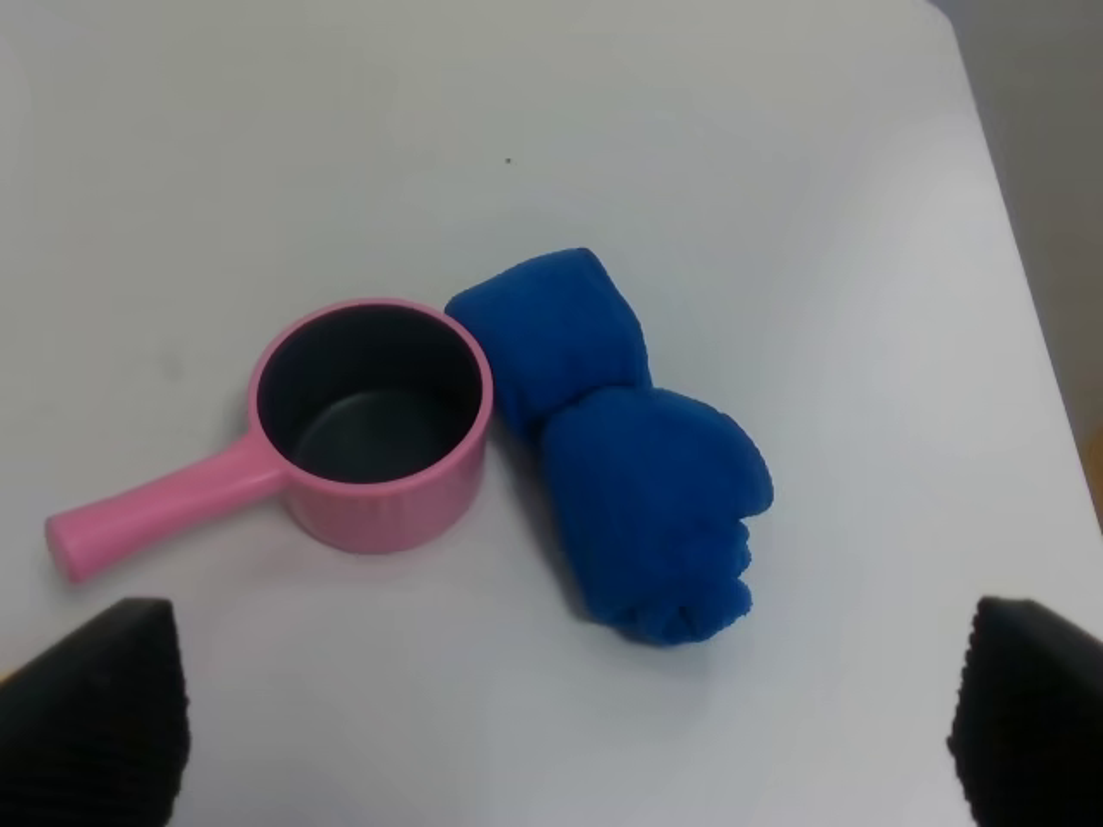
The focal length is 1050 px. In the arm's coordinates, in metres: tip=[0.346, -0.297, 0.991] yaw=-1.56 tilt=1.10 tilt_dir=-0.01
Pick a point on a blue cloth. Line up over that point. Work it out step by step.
Blue cloth: pixel (628, 448)
Going straight down, the gripper lands: below the picture
Gap right in the picture ~ 0.038 m
Gap up in the picture ~ 0.168 m
Picture right, in the arm's axes = (cos(yaw), sin(yaw)) = (cos(-1.56), sin(-1.56)) = (0.011, -1.000)
Picture up, in the arm's axes = (-sin(yaw), cos(yaw)) = (1.000, 0.011)
Move = gap right * picture right + gap up * picture up = 0.038 * (0.011, -1.000) + 0.168 * (1.000, 0.011) = (0.168, -0.036) m
Goal = tip + move = (0.346, -0.297) + (0.168, -0.036) = (0.514, -0.333) m
Length of the move = sqrt(0.168**2 + (-0.036)**2) = 0.172 m
Lined up to begin with (within 0.02 m)? 0.172 >= 0.02, so no
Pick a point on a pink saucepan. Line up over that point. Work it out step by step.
Pink saucepan: pixel (364, 424)
Going straight down, the gripper lands: below the picture
Gap right in the picture ~ -0.059 m
Gap up in the picture ~ 0.216 m
Picture right, in the arm's axes = (cos(yaw), sin(yaw)) = (cos(-1.56), sin(-1.56)) = (0.011, -1.000)
Picture up, in the arm's axes = (-sin(yaw), cos(yaw)) = (1.000, 0.011)
Move = gap right * picture right + gap up * picture up = -0.059 * (0.011, -1.000) + 0.216 * (1.000, 0.011) = (0.215, 0.061) m
Goal = tip + move = (0.346, -0.297) + (0.215, 0.061) = (0.561, -0.236) m
Length of the move = sqrt(0.215**2 + 0.061**2) = 0.223 m
Lined up to begin with (within 0.02 m)? 0.223 >= 0.02, so no
